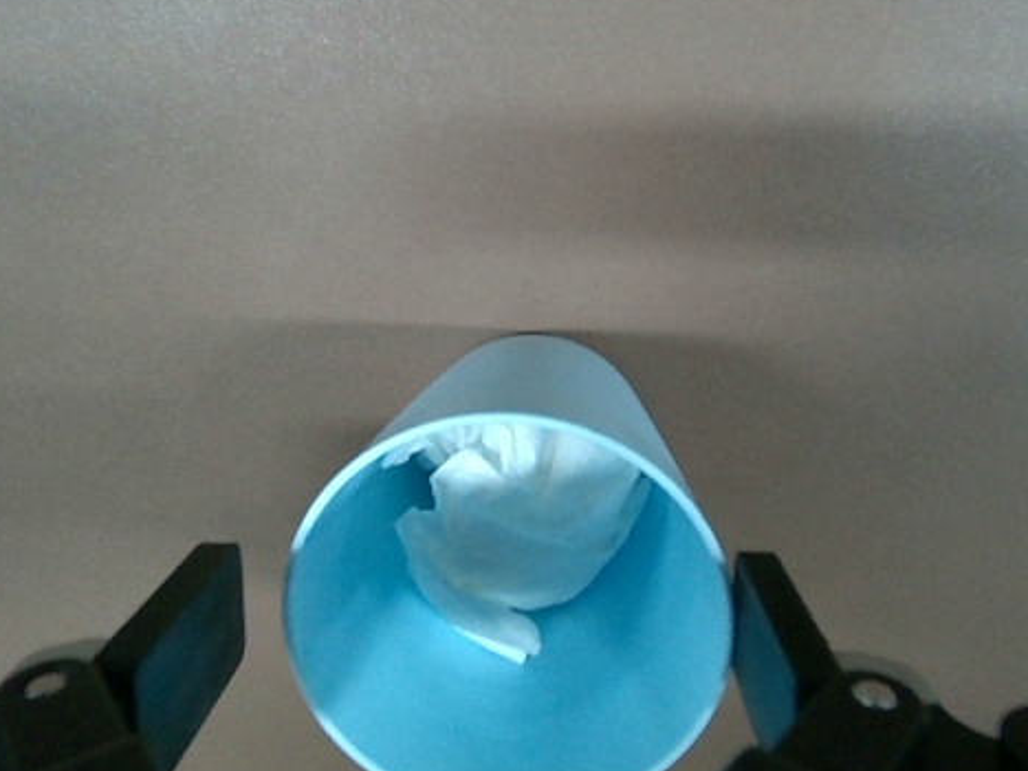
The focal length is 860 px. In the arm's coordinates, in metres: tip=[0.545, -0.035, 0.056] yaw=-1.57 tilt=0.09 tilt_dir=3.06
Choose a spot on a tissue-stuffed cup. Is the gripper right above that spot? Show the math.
Tissue-stuffed cup: at (511, 598)
Spot straight below the gripper: (496, 531)
Offset right in the image: about 0.003 m
Offset up in the image: about -0.016 m
Image right, in the arm's axes = (cos(yaw), sin(yaw)) = (cos(-1.57), sin(-1.57)) = (0.001, -1.000)
Image up, in the arm's axes = (-sin(yaw), cos(yaw)) = (1.000, 0.001)
Move = offset right * image right + offset up * image up = 0.003 * (0.001, -1.000) + (-0.016) * (1.000, 0.001) = (-0.016, -0.003) m
New position = tip + move = (0.545, -0.035) + (-0.016, -0.003) = (0.529, -0.038) m
Length of the move = sqrt((-0.016)^2 + (-0.003)^2) = 0.016 m
Lined up (within 0.02 m)? 0.016 < 0.02, so yes
